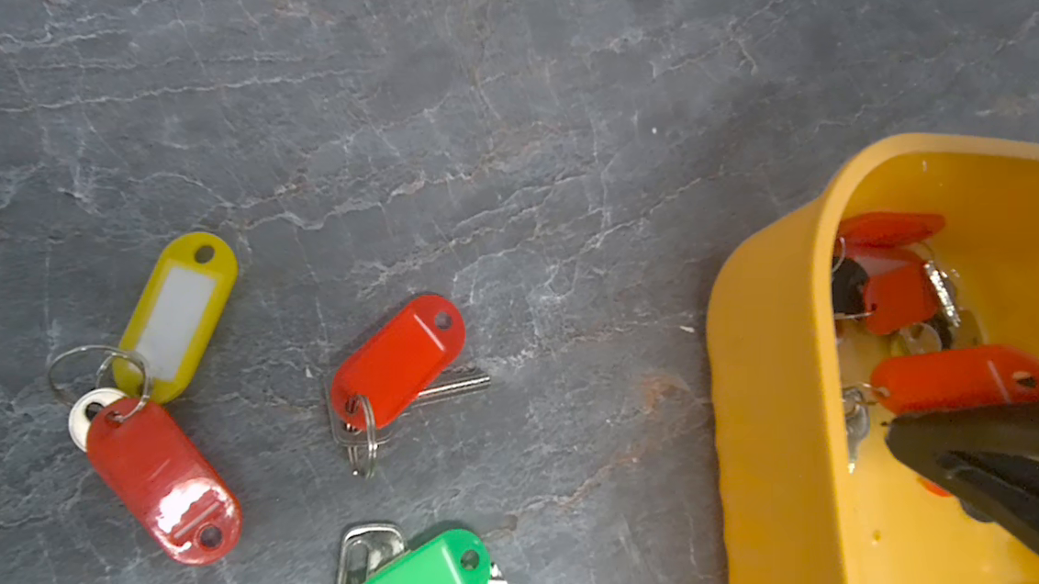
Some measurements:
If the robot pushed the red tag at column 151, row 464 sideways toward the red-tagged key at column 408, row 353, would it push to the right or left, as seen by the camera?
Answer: right
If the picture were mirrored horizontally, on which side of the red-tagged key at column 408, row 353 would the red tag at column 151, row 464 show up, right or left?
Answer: right
